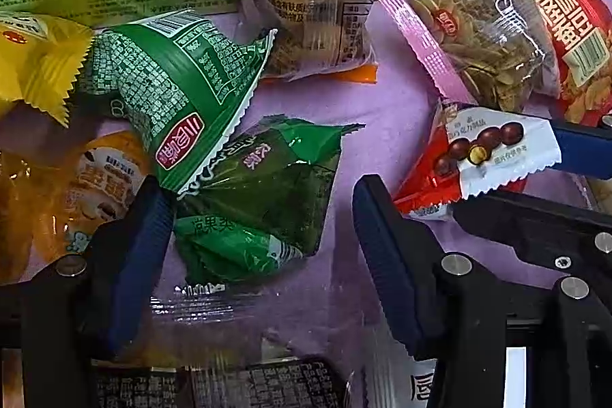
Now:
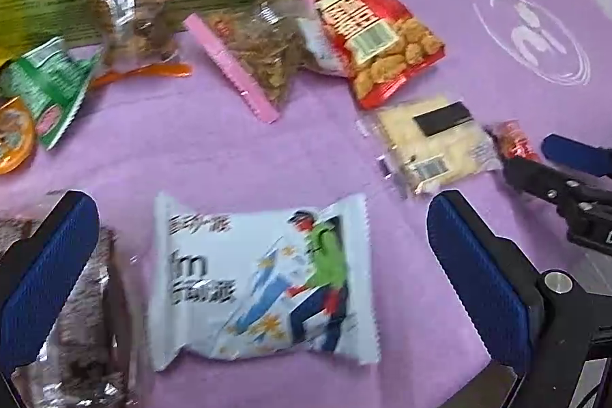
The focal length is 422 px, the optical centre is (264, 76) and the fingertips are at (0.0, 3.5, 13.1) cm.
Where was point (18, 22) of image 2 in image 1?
out of view
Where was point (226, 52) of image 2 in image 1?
[441, 56]
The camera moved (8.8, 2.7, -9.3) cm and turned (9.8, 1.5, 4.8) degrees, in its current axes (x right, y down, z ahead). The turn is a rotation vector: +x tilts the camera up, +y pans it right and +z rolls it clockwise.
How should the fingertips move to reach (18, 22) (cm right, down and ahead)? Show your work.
Match in image 1: out of view, so can't triangulate
Depth by eye ≈ 22.7 cm
Right of the camera ≈ -15.2 cm
Down from the camera ≈ -3.3 cm
From the fingertips = (right, down, depth) - fingertips = (-15.2, -3.3, 22.7) - (0.0, 3.5, 13.1) = (-15.2, -6.8, 9.6) cm
If I closed now, would that point be between the fingertips? no
